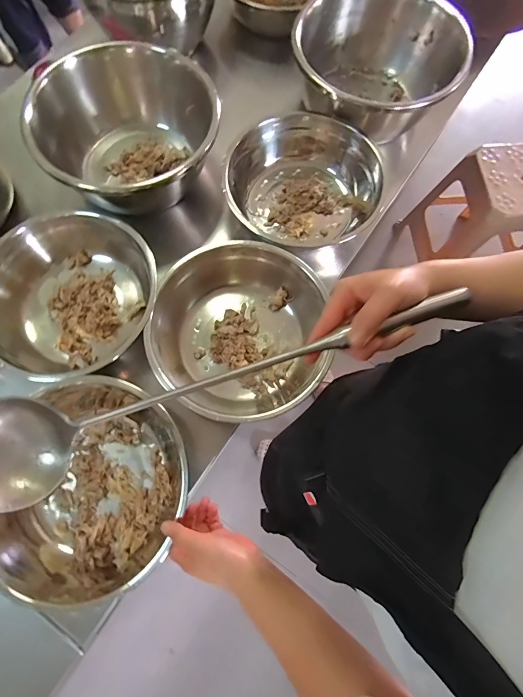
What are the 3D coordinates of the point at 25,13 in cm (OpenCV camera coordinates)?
(-85.5, -120.7, 119.2)

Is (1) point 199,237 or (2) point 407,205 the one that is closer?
(1) point 199,237

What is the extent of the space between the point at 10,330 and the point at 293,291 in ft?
1.43

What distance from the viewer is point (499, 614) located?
18.5 cm

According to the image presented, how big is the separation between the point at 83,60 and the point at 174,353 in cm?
47.5

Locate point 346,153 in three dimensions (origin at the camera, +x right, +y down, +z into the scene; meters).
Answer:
(0.152, -0.353, 0.633)

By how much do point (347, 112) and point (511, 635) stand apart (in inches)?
27.49

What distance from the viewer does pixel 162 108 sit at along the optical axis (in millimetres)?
616

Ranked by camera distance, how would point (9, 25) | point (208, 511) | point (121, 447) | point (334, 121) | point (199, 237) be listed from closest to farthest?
point (208, 511) → point (121, 447) → point (334, 121) → point (199, 237) → point (9, 25)

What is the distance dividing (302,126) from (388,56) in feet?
0.96

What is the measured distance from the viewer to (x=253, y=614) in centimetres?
36.4

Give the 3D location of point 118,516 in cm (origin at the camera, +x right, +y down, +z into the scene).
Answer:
(-20.4, 23.7, 48.3)

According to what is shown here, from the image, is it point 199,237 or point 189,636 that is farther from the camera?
point 189,636

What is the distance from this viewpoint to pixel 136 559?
46.5cm

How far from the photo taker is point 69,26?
1.38 m

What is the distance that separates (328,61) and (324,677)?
990 mm

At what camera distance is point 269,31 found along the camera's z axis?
2.344 feet

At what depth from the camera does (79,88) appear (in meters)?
0.54

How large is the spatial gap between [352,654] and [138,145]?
2.637 ft

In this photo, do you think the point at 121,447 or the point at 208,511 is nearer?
the point at 208,511

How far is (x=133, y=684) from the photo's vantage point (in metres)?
1.65

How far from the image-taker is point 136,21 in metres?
0.63

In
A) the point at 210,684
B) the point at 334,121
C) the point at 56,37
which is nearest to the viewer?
the point at 334,121
